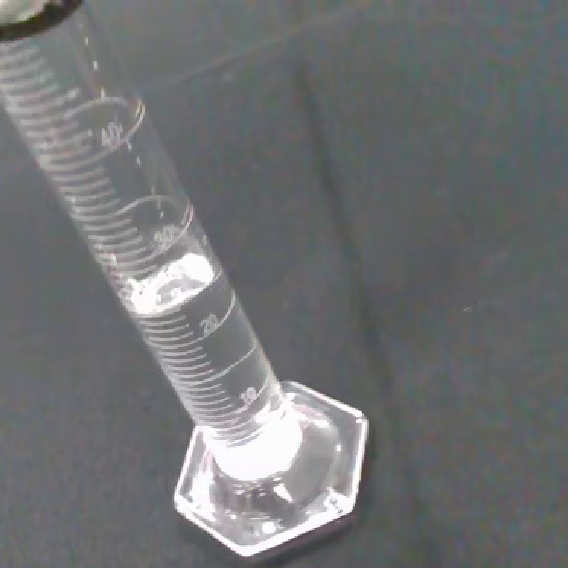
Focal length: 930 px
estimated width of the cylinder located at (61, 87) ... 1.0 in
